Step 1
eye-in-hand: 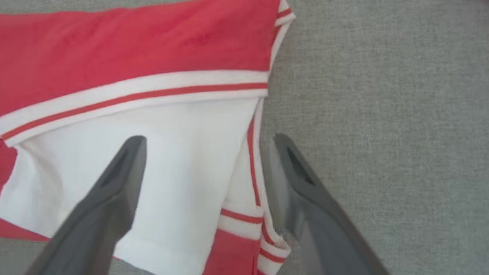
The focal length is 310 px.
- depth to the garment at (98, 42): 181 millimetres
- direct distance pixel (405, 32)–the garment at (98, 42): 182 millimetres
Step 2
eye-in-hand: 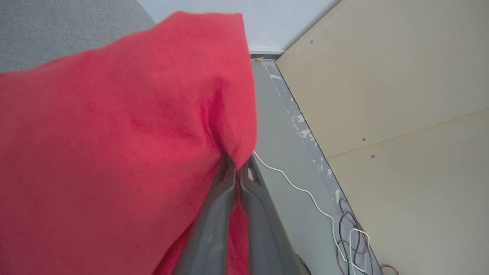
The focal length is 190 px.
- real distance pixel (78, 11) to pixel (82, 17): 9 millimetres
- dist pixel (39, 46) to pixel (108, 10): 104 millimetres
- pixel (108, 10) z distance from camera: 224 millimetres
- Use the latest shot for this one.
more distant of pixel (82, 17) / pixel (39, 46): pixel (82, 17)
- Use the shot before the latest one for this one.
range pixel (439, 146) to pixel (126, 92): 176 millimetres
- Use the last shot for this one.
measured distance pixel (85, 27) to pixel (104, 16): 33 millimetres
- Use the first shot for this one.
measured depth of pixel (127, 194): 86 millimetres
